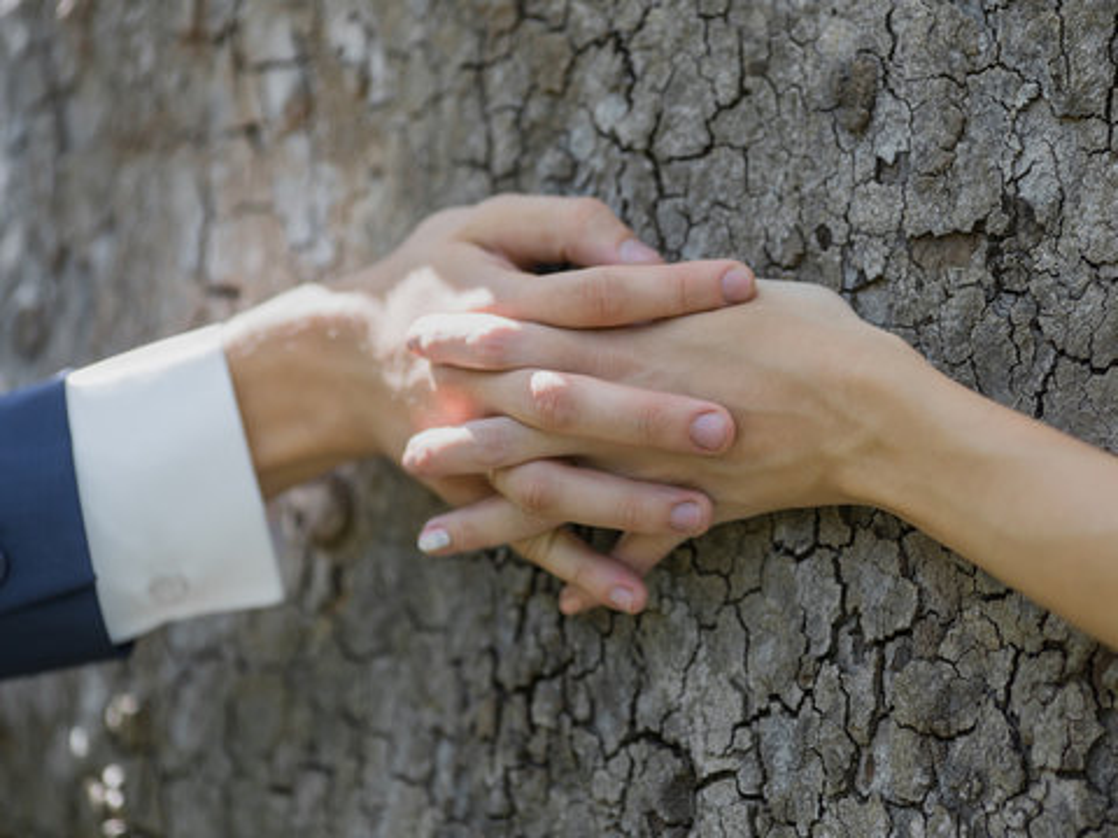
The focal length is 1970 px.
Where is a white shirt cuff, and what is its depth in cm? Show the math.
Location: (168, 487)
Opposite edges: (145, 348), (189, 615)
Span in the image = √((189 − 145)² + (615 − 348)²) = 271 px
Real span ≈ 8.5 cm
Distance = focal length × real span / span in the image = 1970 × 8.5 / 271 = 61.8 cm
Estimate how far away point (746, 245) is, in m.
0.58
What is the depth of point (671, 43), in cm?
59.6
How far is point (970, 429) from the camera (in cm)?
51.6
